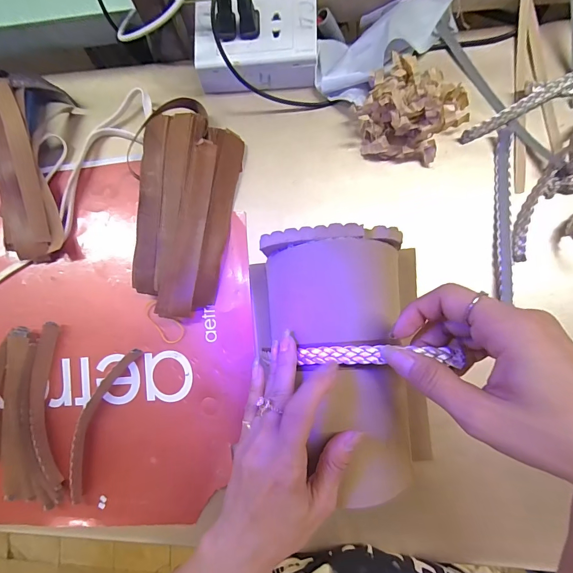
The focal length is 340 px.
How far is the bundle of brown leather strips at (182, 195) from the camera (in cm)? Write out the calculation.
Opposite edges: (196, 101), (174, 318)
Real span ~ 22.7 cm
Apparent span = sqrt((196 - 174)**2 + (318 - 101)**2) = 218 px
Distance from the camera = focal length * real span / apparent span = 340 * 22.7 / 218 = 35.4 cm
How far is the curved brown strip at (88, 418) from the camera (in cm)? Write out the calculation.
Opposite edges: (135, 349), (71, 502)
Real span ~ 18.1 cm
Apparent span = sqrt((135 - 71)**2 + (502 - 349)**2) = 166 px
Distance from the camera = focal length * real span / apparent span = 340 * 18.1 / 166 = 37.1 cm
